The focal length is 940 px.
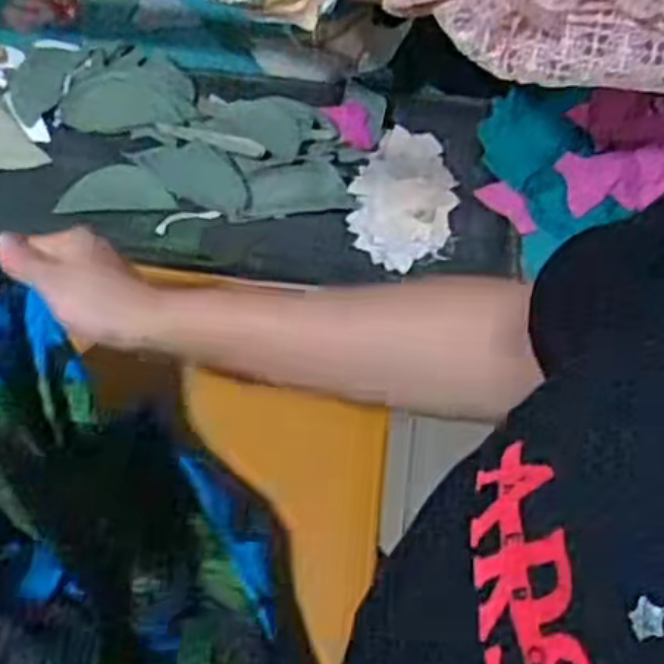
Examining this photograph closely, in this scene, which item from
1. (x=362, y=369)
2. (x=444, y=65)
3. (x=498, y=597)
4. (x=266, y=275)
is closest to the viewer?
(x=498, y=597)

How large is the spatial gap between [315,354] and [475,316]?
95 millimetres

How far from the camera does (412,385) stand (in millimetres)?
505

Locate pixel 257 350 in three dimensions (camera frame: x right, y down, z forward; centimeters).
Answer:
(-4.1, 1.0, 53.2)

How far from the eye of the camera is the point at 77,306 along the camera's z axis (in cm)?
53.9

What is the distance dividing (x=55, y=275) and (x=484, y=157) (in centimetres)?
49.5

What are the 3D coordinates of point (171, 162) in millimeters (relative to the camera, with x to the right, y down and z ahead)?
(-151, -161, 886)

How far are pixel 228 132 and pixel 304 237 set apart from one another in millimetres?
128

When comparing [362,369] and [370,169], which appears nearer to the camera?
[362,369]

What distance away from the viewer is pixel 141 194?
88.5 cm

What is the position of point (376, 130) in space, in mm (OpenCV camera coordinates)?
(45, -202, 927)

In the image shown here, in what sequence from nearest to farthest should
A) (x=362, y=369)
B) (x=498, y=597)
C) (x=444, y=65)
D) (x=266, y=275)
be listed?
1. (x=498, y=597)
2. (x=362, y=369)
3. (x=266, y=275)
4. (x=444, y=65)

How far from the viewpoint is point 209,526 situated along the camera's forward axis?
59.9 centimetres

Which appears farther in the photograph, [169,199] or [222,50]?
[222,50]

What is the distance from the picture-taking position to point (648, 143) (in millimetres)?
887

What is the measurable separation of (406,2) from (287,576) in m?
0.407

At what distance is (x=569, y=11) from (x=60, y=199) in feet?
1.647

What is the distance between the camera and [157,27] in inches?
39.81

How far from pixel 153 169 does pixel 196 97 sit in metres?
0.103

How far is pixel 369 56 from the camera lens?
3.230ft

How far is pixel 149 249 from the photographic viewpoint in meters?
0.866

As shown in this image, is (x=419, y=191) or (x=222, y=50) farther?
(x=222, y=50)

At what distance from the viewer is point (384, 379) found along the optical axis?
0.512 m
